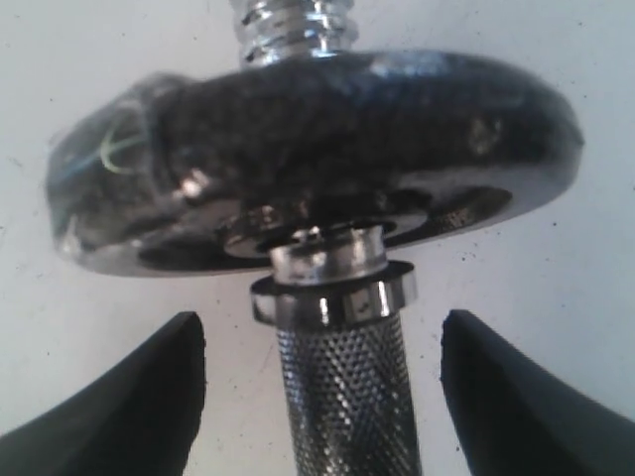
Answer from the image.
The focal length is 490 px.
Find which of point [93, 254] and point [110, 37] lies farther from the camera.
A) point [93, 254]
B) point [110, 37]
B

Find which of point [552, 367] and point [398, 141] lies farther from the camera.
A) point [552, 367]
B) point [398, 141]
A

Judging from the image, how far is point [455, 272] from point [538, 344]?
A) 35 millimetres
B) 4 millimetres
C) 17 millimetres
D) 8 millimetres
A

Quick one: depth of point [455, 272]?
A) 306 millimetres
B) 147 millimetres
B

